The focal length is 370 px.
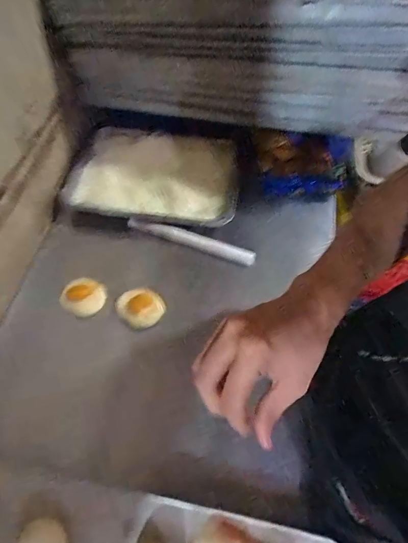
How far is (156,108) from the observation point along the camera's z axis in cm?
75.3

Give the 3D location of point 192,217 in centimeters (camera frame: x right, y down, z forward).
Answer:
(-2.2, -10.4, 71.8)

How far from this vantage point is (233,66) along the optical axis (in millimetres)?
675

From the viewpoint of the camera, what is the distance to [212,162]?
32.93 inches

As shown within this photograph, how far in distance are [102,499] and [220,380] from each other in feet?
1.042

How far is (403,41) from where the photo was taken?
1.920ft

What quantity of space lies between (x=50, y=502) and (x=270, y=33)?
775 millimetres

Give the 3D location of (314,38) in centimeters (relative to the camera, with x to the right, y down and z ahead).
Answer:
(17.8, -37.5, 59.9)

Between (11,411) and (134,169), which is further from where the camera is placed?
(134,169)

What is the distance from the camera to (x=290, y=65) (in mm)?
618

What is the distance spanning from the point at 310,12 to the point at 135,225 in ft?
1.499

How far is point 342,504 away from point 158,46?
721 millimetres

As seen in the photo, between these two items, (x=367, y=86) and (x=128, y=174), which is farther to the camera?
(x=128, y=174)

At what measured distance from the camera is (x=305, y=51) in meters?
0.607

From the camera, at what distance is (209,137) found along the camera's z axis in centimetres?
83.7

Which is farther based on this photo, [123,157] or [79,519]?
[123,157]

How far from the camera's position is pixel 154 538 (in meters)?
0.465

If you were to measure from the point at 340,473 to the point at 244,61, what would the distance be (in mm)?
654

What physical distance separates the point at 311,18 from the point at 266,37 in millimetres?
73

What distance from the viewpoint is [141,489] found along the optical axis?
0.486 metres

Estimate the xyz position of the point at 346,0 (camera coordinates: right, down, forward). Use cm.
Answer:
(22.1, -42.2, 57.9)

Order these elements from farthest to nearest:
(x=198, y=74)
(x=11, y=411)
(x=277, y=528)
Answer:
(x=198, y=74)
(x=11, y=411)
(x=277, y=528)

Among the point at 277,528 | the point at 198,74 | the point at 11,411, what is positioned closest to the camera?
the point at 277,528
